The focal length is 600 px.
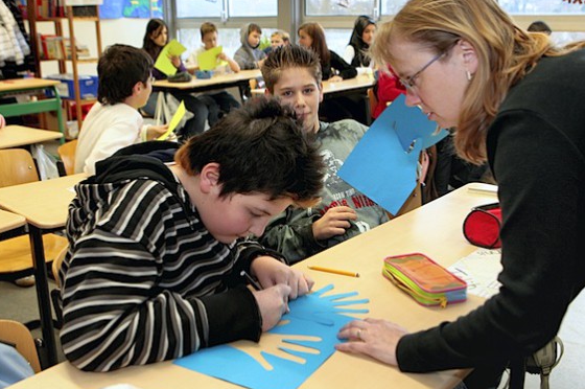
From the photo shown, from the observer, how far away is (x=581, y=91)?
0.81 metres

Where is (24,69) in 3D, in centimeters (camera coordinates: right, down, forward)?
(-290, -135, 648)

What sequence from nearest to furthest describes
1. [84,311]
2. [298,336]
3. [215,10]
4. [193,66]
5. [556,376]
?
[84,311], [298,336], [556,376], [193,66], [215,10]

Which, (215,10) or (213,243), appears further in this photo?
(215,10)

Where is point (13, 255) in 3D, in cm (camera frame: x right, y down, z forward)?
(-114, 25, 244)

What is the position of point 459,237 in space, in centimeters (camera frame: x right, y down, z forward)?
(46, 12, 169)

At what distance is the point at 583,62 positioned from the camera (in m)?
0.86

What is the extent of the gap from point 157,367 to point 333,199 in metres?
1.00

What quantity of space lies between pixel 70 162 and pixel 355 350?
2246 mm

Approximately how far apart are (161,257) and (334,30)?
679 cm

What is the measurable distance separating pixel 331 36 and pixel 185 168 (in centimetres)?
666

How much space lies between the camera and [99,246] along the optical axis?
974 mm

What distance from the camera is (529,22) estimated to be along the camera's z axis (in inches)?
227

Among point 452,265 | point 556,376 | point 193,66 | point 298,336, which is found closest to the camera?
point 298,336

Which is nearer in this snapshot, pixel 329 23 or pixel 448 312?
pixel 448 312

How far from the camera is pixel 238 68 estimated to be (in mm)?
6669

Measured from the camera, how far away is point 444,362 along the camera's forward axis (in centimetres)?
96

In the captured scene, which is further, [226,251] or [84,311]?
[226,251]

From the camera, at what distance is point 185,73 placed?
592 centimetres

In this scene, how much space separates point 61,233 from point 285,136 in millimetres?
2078

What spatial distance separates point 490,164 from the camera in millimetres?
910

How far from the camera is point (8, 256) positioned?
2424 millimetres

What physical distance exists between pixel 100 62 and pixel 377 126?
1879 mm
